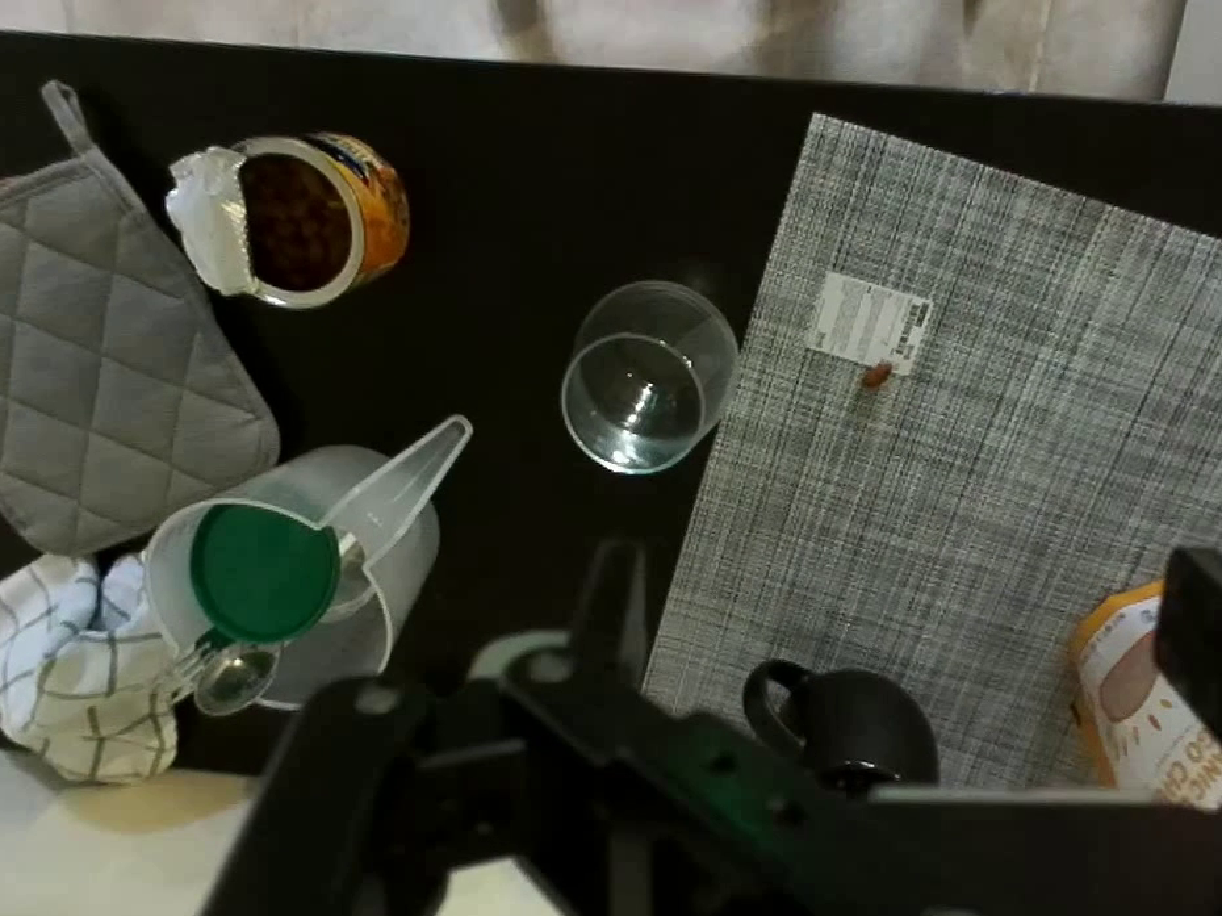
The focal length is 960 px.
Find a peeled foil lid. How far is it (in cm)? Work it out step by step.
Position in the image: (204, 199)
Endpoints: (202, 151), (218, 291)
Span in pixels = √((218 - 202)² + (291 - 151)²) = 141 px
Actual span ≈ 7.1 cm
Distance from the camera = focal length · actual span / span in pixels = 960 · 7.1 / 141 = 48.3 cm
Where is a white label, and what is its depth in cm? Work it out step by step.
Position in the image: (870, 317)
Endpoints: (817, 308), (922, 340)
Span in pixels = √((922 - 817)² + (340 - 308)²) = 110 px
Actual span ≈ 6.2 cm
Distance from the camera = focal length · actual span / span in pixels = 960 · 6.2 / 110 = 54.1 cm
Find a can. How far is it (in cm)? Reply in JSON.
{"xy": [338, 155], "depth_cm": 50.0}
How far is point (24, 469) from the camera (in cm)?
62.4
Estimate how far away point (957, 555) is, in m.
0.59
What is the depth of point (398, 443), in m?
0.61
